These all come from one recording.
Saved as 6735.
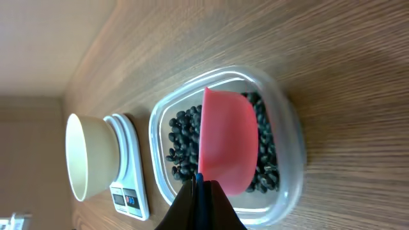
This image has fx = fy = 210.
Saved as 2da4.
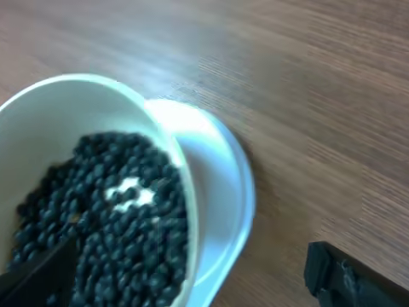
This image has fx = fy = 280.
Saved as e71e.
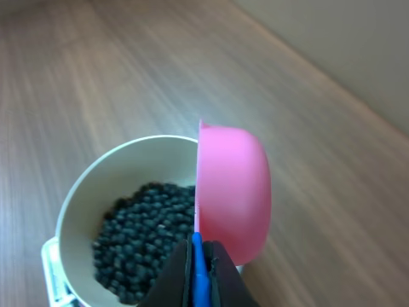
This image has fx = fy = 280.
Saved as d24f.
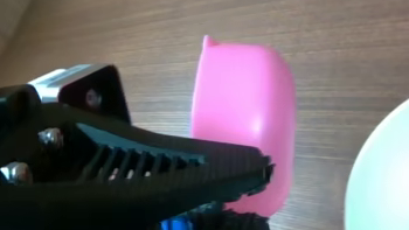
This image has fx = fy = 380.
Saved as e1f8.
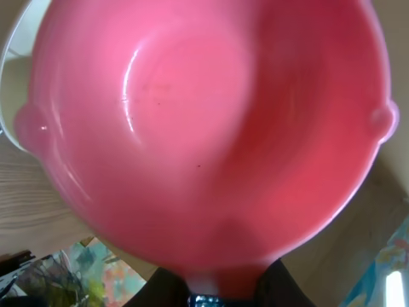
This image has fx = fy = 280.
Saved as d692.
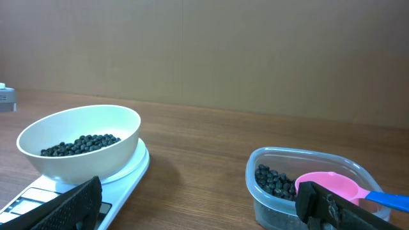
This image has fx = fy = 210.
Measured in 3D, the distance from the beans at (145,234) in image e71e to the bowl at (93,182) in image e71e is 7.4 centimetres.
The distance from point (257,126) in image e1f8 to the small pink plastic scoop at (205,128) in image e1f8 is 1.7 centimetres.
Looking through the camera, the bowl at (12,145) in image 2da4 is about 18.1 centimetres away.
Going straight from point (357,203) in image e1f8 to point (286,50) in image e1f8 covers 88.4 centimetres.
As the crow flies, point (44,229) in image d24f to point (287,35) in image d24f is 36.4 centimetres.
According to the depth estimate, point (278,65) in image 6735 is 20.0 centimetres from the camera.
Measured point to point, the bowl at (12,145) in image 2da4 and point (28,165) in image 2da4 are 1.9 centimetres apart.
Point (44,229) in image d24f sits 8.4 centimetres from the camera.
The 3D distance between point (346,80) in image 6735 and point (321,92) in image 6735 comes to 1.9 centimetres.
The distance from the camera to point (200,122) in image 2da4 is 19.6 centimetres.
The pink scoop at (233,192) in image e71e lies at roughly 12.0 centimetres from the camera.
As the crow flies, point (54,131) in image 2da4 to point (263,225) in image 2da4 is 16.6 centimetres.
